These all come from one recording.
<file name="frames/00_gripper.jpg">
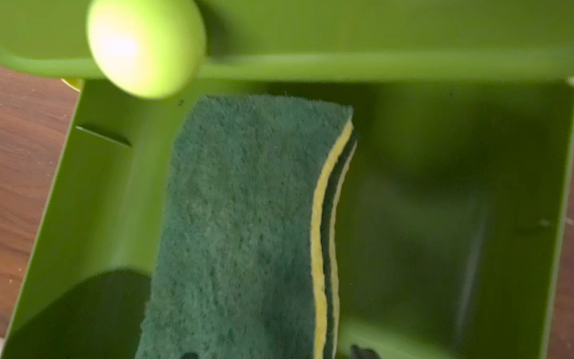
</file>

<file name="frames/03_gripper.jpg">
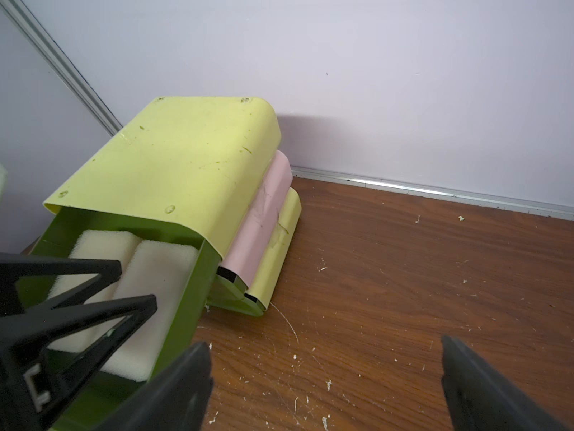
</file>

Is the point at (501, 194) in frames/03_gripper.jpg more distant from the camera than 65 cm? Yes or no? no
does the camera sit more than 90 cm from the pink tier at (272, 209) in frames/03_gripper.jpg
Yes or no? no
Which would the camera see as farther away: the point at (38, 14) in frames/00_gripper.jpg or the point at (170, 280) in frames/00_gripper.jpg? Between the point at (38, 14) in frames/00_gripper.jpg and the point at (170, 280) in frames/00_gripper.jpg, the object deeper in the scene is the point at (170, 280) in frames/00_gripper.jpg.
